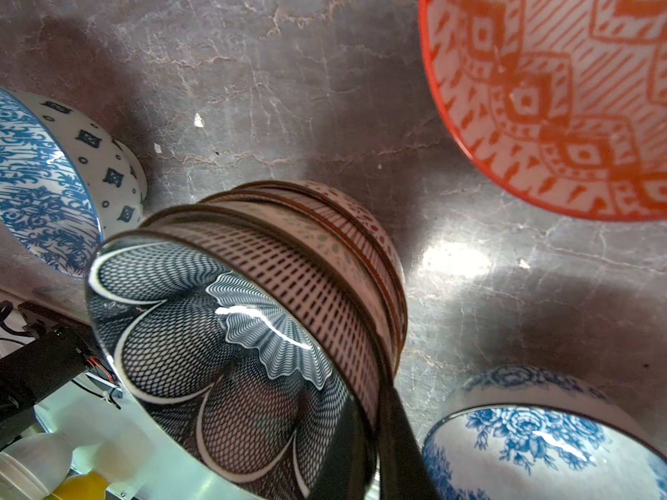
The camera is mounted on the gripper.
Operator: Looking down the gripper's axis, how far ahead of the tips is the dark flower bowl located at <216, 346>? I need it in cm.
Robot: 4.3 centimetres along the approach axis.
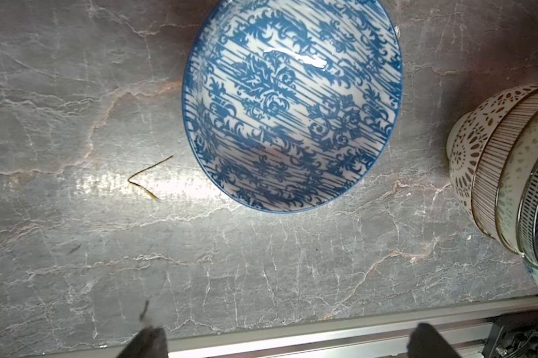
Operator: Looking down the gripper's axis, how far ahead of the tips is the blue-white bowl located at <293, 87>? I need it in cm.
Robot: 15.1 centimetres along the approach axis.
